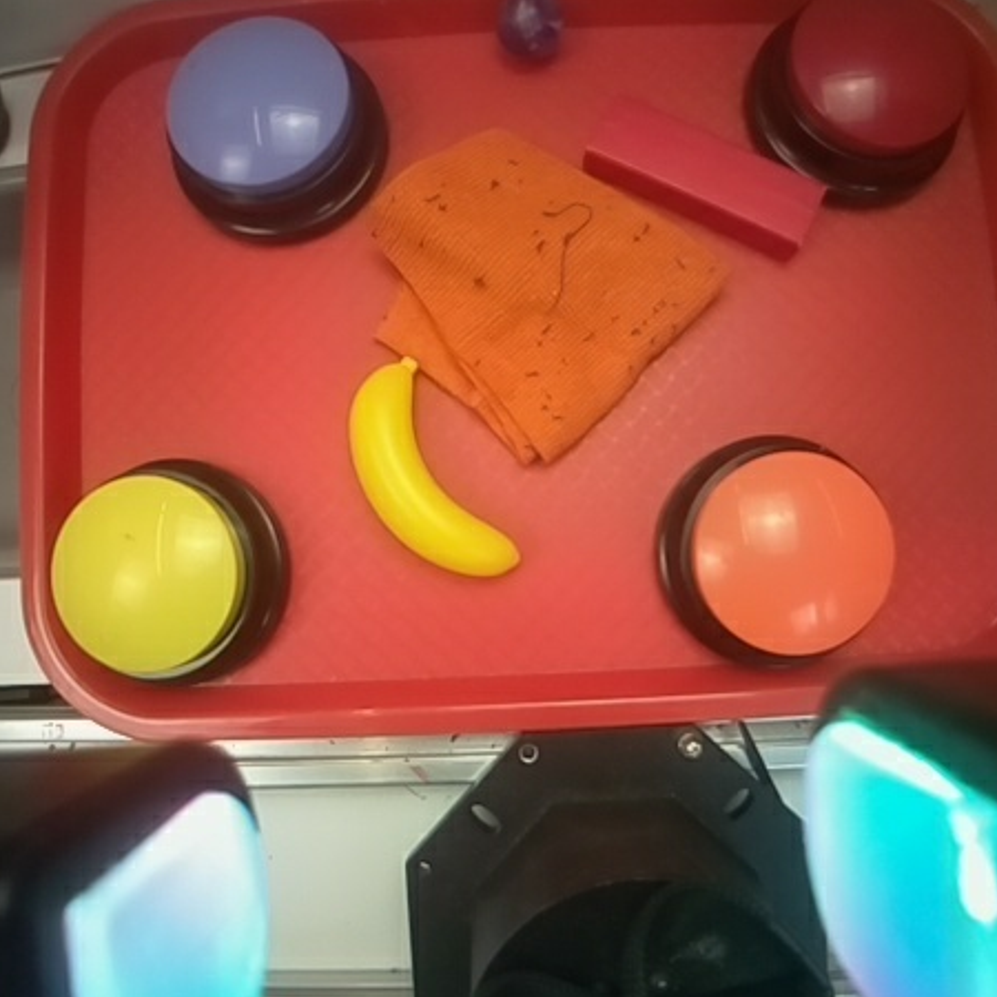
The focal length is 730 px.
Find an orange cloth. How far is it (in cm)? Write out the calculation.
Pixel: (546, 282)
Edge pixels: (401, 172), (640, 377)
Size in pixels = √((640 - 401)² + (377 - 172)²) = 315 px
Actual size ≈ 11.1 cm
Depth = focal length · actual size / size in pixels = 730 · 11.1 / 315 = 25.7 cm
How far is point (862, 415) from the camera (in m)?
0.286
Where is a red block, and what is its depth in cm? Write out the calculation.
Pixel: (705, 176)
Edge pixels: (597, 128), (810, 227)
Size in pixels = √((810 - 597)² + (227 - 128)²) = 235 px
Actual size ≈ 8.8 cm
Depth = focal length · actual size / size in pixels = 730 · 8.8 / 235 = 27.3 cm
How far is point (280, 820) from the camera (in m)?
0.277
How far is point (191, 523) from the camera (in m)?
0.248
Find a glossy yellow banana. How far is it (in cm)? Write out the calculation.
Pixel: (397, 479)
Edge pixels: (364, 382), (470, 574)
Size in pixels = √((470 - 364)² + (574 - 382)²) = 219 px
Actual size ≈ 7.9 cm
Depth = focal length · actual size / size in pixels = 730 · 7.9 / 219 = 26.3 cm
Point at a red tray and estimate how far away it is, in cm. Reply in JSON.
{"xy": [933, 406], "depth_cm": 28.7}
